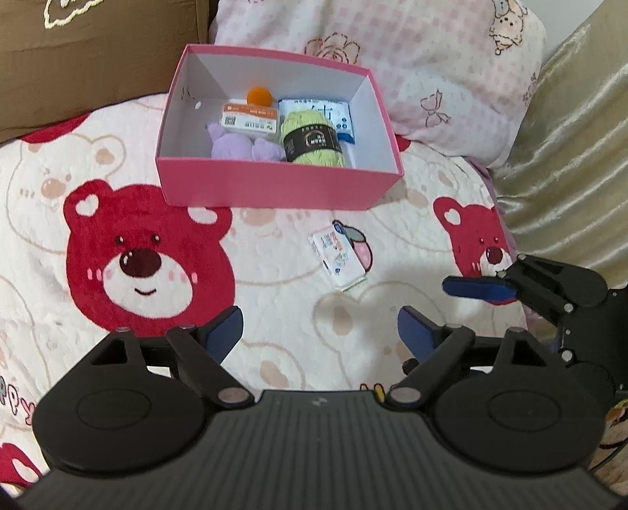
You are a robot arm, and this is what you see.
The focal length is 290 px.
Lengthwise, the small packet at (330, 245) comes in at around 8.2 cm.
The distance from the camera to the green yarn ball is 36.5 cm.
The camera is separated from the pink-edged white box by 36.7 cm.
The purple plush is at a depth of 35.0 cm.
